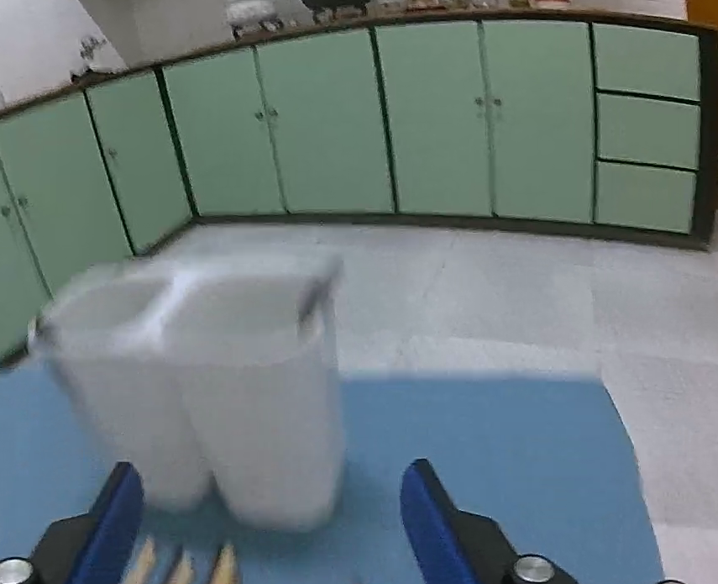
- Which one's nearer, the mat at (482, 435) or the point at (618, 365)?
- The mat at (482, 435) is closer.
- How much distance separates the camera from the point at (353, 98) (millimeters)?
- Somewhere near 1747 millimeters.
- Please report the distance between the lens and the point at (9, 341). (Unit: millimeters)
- It's about 1333 millimeters away.
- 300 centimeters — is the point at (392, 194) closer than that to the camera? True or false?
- true
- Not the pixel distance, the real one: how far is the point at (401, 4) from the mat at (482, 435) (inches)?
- Roughly 68.7 inches in a straight line.
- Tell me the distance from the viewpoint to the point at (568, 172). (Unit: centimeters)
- Somewhere near 161.6 centimeters.
